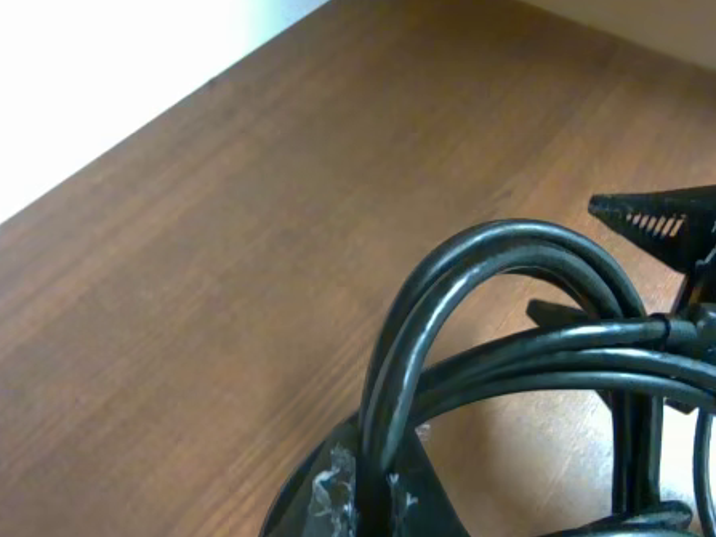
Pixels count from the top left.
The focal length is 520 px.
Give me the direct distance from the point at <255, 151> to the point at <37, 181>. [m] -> 0.239 m.
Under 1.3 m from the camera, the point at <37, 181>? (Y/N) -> Y.
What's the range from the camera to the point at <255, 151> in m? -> 0.631 m.
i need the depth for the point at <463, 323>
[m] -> 0.488 m.
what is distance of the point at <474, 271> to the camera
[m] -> 0.100 m.
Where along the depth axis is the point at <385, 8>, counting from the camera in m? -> 0.806 m.
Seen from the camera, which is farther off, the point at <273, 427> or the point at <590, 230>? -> The point at <590, 230>.
